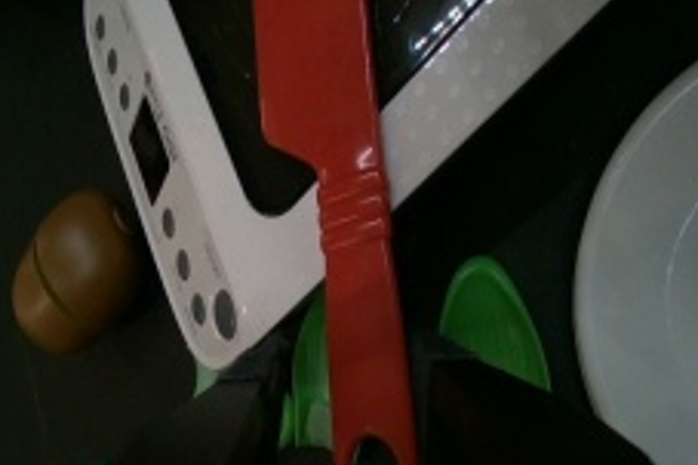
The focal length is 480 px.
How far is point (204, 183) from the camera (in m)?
0.167
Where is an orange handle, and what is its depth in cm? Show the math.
Pixel: (367, 349)
Opposite edges: (331, 366), (407, 361)
Size in pixels = sqrt((407 - 331)^2 + (366 - 361)^2) = 76 px
Actual size ≈ 2.2 cm
Distance from the camera = focal length * actual size / size in pixels = 480 * 2.2 / 76 = 13.9 cm
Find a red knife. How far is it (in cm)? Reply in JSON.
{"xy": [318, 90], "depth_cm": 14.1}
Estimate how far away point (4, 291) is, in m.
0.287
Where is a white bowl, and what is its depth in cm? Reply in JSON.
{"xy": [644, 266], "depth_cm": 12.4}
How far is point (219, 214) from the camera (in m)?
0.163
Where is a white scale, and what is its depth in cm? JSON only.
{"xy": [232, 269], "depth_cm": 16.1}
